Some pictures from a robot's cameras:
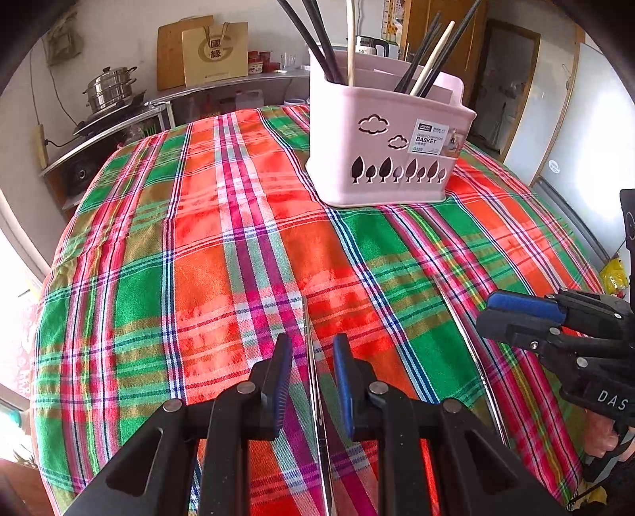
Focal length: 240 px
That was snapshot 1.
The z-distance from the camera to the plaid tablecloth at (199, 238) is 17.6 centimeters.
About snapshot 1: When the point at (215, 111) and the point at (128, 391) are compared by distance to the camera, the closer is the point at (128, 391).
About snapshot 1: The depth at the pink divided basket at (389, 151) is 17.9 centimeters.
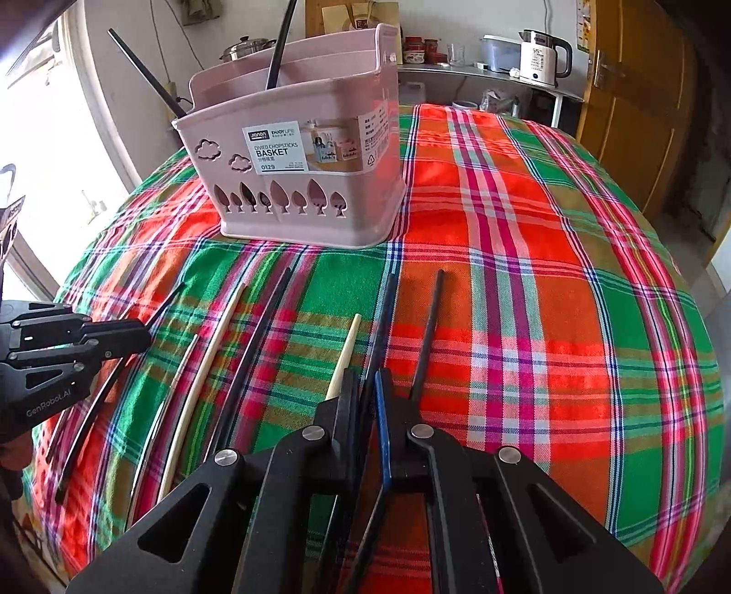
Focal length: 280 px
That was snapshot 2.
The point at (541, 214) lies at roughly 18.5 centimeters from the camera.
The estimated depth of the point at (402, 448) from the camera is 7.5 centimeters.
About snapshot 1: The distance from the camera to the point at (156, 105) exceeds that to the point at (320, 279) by 48.7 centimeters.
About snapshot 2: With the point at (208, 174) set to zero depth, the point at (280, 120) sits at -4.5 centimeters.
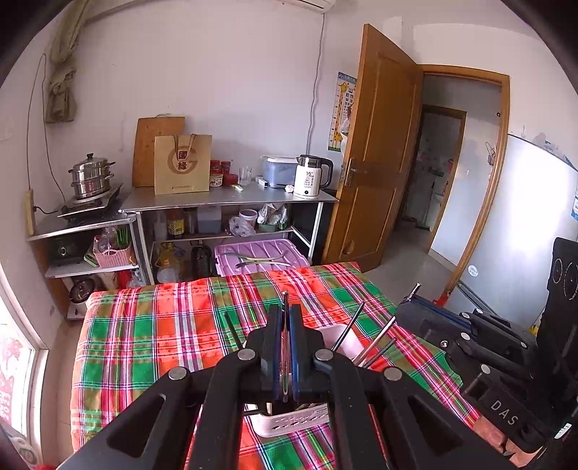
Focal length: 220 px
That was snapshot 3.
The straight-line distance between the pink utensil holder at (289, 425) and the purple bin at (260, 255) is 117.1 centimeters.
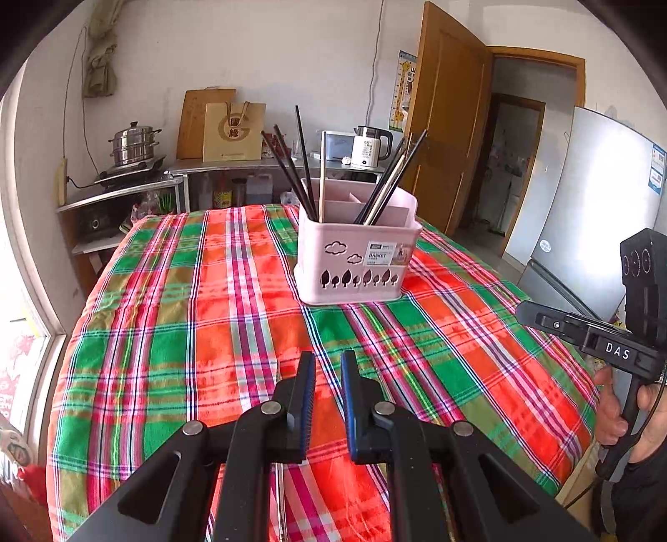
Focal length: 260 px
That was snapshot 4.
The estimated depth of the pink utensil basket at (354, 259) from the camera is 30.3 centimeters.
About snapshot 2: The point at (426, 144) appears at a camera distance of 27.6 centimeters.
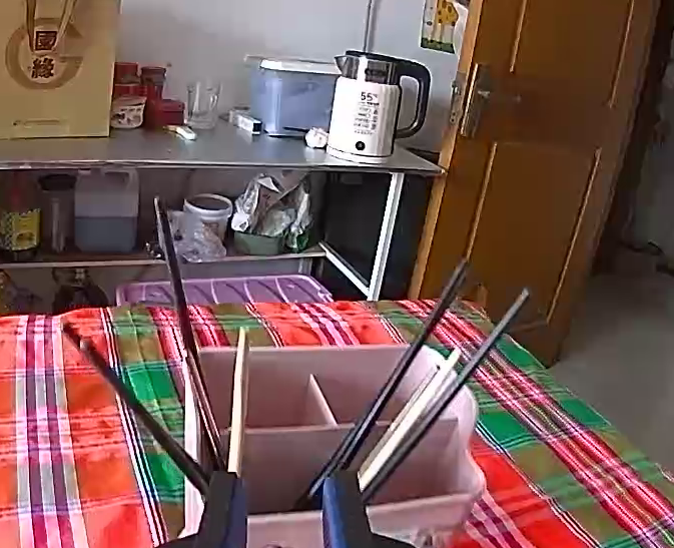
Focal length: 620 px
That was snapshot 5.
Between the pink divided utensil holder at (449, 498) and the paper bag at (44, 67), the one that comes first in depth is the pink divided utensil holder.
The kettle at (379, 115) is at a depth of 129.2 centimeters.
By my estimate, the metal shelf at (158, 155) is 116.3 centimeters from the camera.
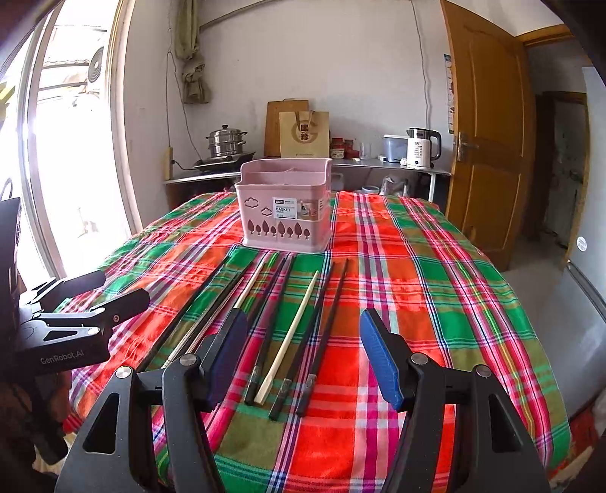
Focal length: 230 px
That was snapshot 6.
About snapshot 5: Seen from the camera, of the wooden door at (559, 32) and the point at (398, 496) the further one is the wooden door at (559, 32).
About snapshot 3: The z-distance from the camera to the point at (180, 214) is 126.0 centimeters.
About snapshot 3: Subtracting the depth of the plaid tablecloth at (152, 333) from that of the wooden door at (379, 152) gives 93.3 centimeters.
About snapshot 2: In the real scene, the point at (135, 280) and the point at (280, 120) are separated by 19.6 centimeters, point to point.
